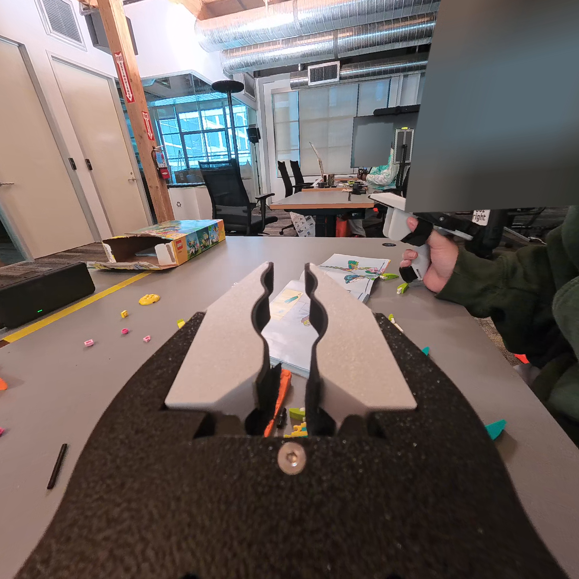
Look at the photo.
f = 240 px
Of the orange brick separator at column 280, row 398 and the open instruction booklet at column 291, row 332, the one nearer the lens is the orange brick separator.
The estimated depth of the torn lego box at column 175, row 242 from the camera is 0.54 m.
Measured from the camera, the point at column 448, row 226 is 0.33 m away.
